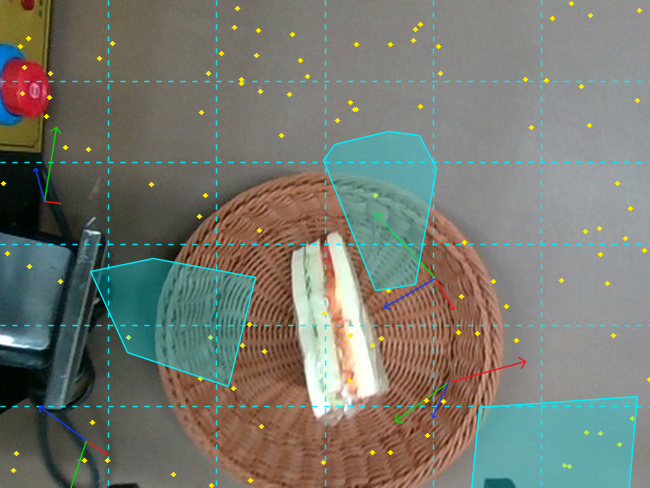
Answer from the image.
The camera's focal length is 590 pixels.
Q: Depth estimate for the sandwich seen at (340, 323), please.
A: 447 millimetres
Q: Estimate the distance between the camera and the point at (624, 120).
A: 491 millimetres
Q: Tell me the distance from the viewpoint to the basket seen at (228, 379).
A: 550 millimetres
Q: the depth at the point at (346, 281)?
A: 466 millimetres
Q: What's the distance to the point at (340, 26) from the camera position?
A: 511 millimetres
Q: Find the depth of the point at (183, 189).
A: 543 millimetres
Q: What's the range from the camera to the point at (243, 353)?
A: 544 millimetres
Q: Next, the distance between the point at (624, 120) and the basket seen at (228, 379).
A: 425 millimetres
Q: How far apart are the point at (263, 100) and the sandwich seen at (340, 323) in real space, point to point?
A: 210 millimetres
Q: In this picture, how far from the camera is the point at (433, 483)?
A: 550 millimetres
